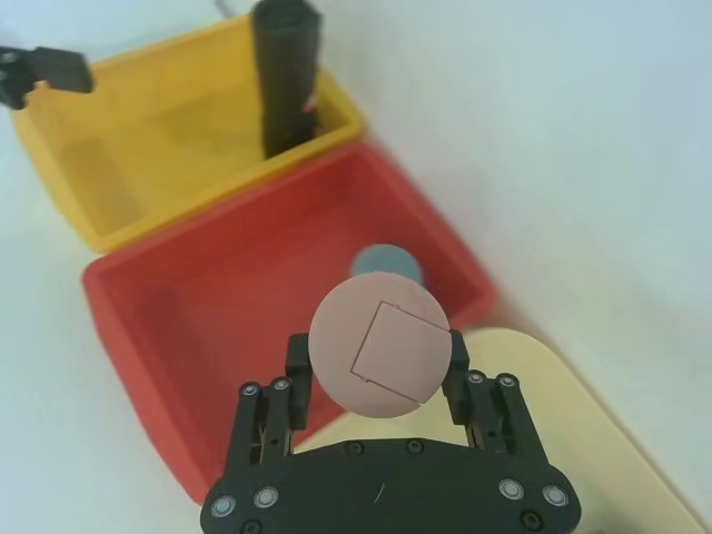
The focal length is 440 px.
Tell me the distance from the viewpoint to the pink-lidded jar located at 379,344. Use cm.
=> 15.0 centimeters.
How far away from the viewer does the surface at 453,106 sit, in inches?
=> About 11.9 inches.
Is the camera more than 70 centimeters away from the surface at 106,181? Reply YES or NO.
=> NO
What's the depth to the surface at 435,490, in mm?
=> That's 102 millimeters.
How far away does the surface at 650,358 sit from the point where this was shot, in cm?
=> Estimated at 24.7 centimeters.
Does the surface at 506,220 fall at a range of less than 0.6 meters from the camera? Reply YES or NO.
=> YES
